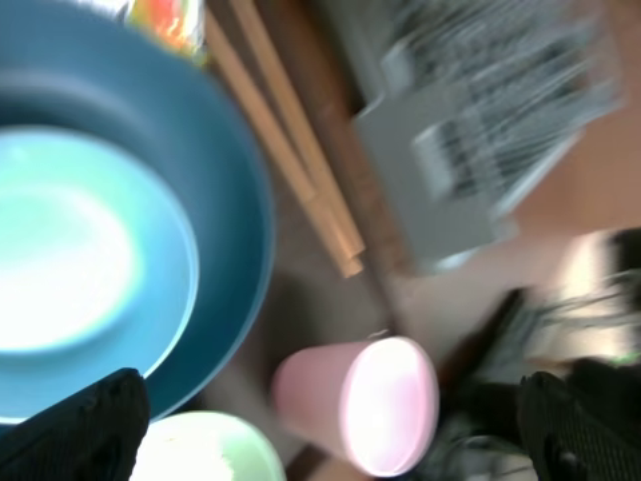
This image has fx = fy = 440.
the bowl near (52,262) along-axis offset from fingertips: 0.12m
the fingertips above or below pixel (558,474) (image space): above
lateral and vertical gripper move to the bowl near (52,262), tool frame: left 0.14m; down 0.03m
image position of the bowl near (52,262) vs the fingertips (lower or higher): higher
